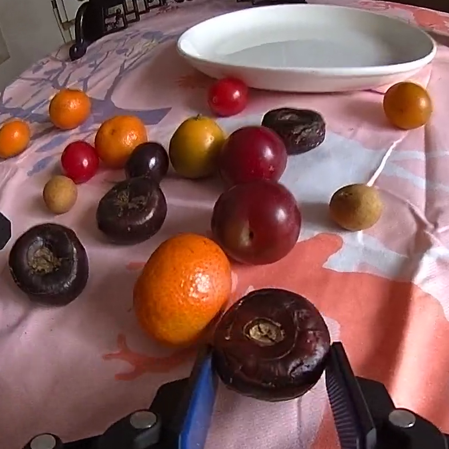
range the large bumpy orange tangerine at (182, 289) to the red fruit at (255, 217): 2 in
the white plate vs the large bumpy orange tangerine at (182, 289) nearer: The large bumpy orange tangerine
